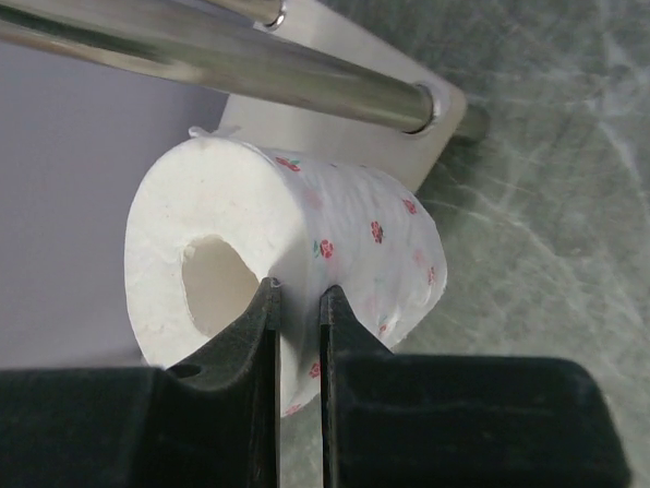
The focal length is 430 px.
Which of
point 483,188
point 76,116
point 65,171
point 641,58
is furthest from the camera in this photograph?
point 65,171

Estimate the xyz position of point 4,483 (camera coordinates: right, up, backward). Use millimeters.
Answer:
(-22, -16, -29)

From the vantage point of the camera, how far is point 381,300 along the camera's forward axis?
0.167 metres

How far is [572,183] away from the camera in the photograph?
23.9 centimetres

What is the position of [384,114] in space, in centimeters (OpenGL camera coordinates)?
(2.9, 6.3, -20.9)

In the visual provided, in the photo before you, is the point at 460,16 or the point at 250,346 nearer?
the point at 250,346

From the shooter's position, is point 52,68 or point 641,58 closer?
point 641,58

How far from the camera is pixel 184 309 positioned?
6.69 inches

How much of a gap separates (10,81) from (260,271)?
29.6 centimetres

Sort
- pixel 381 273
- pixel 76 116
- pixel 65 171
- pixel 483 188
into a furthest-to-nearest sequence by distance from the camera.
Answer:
1. pixel 65 171
2. pixel 76 116
3. pixel 483 188
4. pixel 381 273

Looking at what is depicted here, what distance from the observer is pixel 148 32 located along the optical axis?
0.122 m

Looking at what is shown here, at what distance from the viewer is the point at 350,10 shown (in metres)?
0.351

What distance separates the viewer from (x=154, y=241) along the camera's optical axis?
17.1cm

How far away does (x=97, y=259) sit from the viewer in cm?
44.5

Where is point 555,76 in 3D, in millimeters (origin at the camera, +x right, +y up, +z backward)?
(132, 95, -242)

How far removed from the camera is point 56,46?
0.109 meters

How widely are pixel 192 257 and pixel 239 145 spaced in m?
0.051

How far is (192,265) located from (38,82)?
0.845 ft

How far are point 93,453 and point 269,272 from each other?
0.359ft

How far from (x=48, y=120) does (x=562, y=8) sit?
372 mm

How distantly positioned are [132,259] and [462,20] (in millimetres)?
253

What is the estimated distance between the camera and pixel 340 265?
0.468ft

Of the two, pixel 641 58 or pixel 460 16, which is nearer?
pixel 641 58
